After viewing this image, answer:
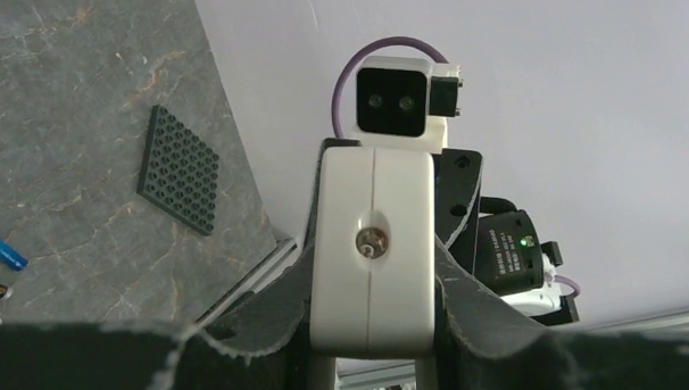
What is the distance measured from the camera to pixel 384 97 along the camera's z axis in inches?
10.88

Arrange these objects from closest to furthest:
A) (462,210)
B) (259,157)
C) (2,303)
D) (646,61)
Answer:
(462,210), (2,303), (646,61), (259,157)

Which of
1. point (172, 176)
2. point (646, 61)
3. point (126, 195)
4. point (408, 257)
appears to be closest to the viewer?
point (408, 257)

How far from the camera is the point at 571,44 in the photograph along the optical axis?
0.735 m

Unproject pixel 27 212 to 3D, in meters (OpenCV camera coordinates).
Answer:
(-0.265, 0.014, 0.432)

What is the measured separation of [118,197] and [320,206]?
0.503 m

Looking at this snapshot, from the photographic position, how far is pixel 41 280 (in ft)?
1.409

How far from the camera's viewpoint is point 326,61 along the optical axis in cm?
82.9

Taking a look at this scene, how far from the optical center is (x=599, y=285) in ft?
2.669

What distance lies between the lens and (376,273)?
86 millimetres

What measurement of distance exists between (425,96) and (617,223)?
661 millimetres

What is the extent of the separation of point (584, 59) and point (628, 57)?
0.213ft

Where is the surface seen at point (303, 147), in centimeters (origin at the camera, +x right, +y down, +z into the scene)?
(-7.2, -8.5, 87.3)

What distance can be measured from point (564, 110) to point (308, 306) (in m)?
0.777

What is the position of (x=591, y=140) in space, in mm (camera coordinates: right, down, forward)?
(402, -88, 761)

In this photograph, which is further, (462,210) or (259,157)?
(259,157)

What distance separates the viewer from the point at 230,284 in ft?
2.278

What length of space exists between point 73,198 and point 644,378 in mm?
524

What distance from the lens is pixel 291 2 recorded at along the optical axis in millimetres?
820

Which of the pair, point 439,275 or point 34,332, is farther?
point 439,275

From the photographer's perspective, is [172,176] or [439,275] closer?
[439,275]

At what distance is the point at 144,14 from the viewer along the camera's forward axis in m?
0.656

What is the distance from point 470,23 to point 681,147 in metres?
0.391
